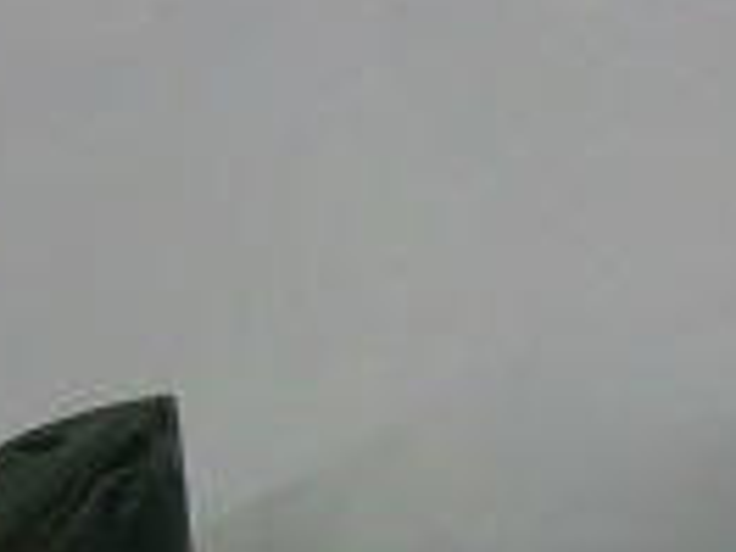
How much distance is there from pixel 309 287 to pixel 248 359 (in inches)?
0.49

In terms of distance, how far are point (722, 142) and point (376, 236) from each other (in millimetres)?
47

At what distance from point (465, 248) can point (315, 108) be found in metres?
0.035

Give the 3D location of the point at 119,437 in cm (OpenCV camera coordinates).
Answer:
(-1.7, 1.2, 9.1)

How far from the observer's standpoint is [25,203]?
0.570 feet

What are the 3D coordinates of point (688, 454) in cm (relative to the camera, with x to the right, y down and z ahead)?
(3.5, 1.9, 12.9)

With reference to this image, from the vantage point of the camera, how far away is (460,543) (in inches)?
5.02

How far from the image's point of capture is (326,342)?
0.149m

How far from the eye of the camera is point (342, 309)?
0.152m

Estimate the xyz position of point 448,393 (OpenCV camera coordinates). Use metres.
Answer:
(0.010, 0.014, 0.140)

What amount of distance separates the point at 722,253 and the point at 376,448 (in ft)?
0.161

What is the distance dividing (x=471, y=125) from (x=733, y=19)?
0.139 feet

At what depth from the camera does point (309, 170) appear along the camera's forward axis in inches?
6.64

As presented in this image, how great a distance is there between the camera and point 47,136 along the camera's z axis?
0.182m

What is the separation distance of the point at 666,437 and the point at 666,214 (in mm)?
34

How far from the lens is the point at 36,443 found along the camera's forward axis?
9.2 cm

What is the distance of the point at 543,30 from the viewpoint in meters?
0.180

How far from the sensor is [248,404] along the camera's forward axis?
0.145 metres
